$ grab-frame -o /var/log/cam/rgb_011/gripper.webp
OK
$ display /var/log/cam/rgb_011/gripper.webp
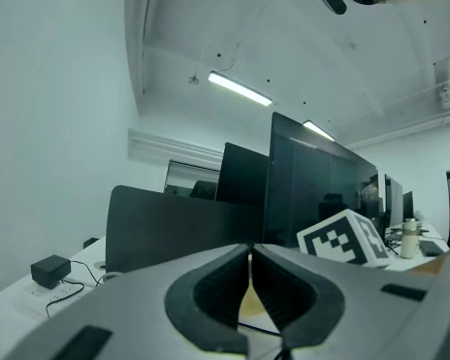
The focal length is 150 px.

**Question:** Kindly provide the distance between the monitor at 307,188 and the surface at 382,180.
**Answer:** about 14.1 ft

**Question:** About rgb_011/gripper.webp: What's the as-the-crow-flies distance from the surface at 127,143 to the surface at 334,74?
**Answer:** about 13.8 ft

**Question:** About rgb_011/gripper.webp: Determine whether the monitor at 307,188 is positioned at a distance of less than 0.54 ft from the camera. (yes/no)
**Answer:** no

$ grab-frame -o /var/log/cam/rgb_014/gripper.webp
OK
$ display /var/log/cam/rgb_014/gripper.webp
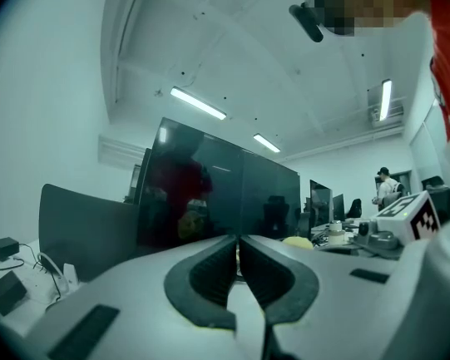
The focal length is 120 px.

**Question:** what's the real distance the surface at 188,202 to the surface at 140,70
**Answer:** about 10.2 ft

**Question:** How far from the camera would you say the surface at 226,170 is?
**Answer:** about 1.1 ft

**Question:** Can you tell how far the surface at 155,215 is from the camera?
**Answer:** about 0.8 ft

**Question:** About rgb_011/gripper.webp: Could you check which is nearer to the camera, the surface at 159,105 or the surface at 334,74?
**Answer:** the surface at 334,74

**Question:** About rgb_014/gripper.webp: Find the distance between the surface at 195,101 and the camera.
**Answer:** about 7.0 ft

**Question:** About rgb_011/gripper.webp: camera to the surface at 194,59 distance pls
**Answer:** about 7.4 ft

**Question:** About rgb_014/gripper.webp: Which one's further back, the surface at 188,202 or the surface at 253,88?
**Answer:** the surface at 253,88

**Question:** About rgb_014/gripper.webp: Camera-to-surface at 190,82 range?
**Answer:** about 7.3 ft

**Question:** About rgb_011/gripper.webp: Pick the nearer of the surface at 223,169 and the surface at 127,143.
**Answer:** the surface at 223,169

